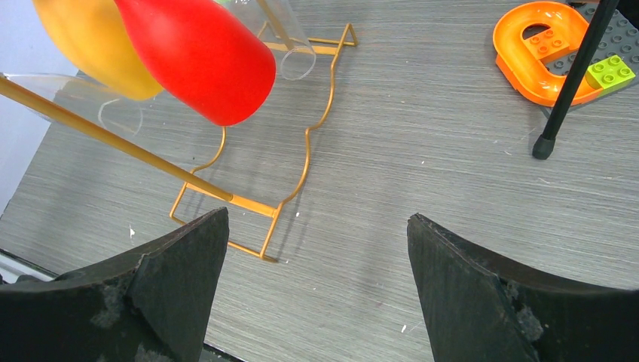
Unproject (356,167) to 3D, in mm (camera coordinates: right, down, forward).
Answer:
(46, -19, 432)

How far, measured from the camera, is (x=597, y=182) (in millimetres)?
345

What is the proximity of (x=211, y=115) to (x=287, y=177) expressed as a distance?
0.20 m

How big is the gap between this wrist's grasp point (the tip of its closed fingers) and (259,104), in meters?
0.15

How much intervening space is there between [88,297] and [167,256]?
3.2cm

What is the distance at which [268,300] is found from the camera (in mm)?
410

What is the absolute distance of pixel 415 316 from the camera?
1.171 feet

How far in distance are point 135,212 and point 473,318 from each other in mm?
551

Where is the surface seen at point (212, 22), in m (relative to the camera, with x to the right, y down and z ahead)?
(-0.075, -0.110, 0.222)

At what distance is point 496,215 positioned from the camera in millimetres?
364

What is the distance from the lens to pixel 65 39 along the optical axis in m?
0.26

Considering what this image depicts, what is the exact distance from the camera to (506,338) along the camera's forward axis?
70mm

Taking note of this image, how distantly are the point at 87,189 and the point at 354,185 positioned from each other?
475 mm

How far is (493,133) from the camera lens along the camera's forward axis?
392 mm

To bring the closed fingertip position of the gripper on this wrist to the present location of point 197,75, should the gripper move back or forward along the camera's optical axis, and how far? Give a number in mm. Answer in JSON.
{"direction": "forward", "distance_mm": 80}

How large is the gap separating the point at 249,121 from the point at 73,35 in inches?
10.43

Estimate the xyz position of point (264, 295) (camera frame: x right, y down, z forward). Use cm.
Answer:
(-7.2, 14.4, 41.4)

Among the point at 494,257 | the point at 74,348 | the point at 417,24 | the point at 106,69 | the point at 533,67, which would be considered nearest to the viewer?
the point at 74,348

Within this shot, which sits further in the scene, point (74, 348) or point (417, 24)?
point (417, 24)

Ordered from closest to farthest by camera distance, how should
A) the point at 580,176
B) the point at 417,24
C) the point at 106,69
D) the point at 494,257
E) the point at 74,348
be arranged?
the point at 74,348 < the point at 494,257 < the point at 106,69 < the point at 580,176 < the point at 417,24

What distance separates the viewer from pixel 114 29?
0.893 ft

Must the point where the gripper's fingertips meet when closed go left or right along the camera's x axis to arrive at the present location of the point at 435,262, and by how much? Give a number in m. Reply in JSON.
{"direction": "right", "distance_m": 0.042}

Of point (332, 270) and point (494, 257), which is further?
point (332, 270)

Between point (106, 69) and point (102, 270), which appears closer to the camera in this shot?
point (102, 270)

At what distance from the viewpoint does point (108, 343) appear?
0.07 metres

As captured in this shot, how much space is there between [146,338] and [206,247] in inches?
1.69

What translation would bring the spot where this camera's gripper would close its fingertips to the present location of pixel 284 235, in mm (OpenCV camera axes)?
(-46, 54, 281)
